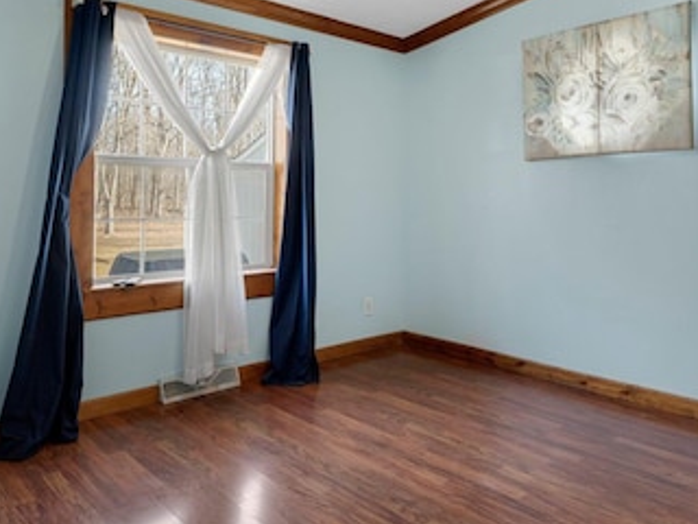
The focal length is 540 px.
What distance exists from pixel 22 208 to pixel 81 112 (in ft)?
1.79

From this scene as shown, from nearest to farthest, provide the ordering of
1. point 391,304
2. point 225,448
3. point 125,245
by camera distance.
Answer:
point 225,448 → point 125,245 → point 391,304

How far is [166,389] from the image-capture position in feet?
10.7

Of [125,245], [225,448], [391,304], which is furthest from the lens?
[391,304]

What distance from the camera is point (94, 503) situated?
2.24 metres

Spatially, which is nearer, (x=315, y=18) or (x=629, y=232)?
(x=629, y=232)

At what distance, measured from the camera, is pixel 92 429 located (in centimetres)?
293

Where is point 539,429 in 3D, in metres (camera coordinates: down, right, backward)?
(0.81, 0.97, -2.73)

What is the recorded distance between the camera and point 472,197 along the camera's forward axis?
3818 millimetres

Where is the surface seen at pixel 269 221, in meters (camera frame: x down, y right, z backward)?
(-0.31, -0.53, -3.78)

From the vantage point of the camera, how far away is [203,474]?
243cm

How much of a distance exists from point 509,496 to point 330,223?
7.37 ft

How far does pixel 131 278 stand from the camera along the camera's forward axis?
322cm

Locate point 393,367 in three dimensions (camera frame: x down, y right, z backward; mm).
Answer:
(707, 335, -3850)

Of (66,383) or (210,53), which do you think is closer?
(66,383)

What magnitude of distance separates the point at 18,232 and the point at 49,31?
1015 millimetres

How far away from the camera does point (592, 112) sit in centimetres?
295

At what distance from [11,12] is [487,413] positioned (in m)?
3.14

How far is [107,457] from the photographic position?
262 cm

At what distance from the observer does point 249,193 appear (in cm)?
371

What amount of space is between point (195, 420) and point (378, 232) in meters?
1.89

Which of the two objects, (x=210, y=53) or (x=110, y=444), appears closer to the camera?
(x=110, y=444)

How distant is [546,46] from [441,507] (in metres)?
2.64
